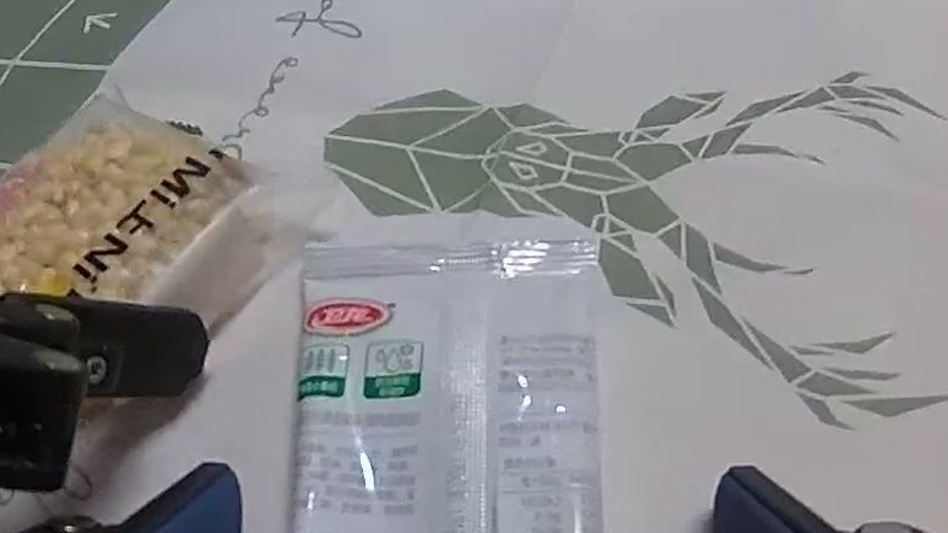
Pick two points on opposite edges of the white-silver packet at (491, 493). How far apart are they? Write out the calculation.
True size ~ 5.9 cm
Edges: (296, 497), (600, 491)
Size in the image = sqrt((600 - 296)**2 + (497 - 491)**2) = 304 px
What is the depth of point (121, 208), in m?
0.20
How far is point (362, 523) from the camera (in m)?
0.17
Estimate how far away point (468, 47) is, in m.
0.26
